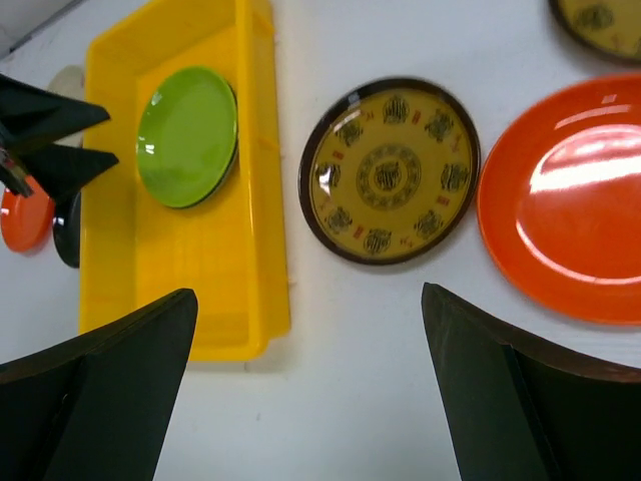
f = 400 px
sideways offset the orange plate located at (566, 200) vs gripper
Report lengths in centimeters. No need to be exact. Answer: right by 16
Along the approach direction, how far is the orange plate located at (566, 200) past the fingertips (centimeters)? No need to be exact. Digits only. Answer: 10
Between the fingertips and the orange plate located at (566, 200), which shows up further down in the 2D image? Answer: the fingertips
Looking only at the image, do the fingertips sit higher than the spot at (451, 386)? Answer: yes
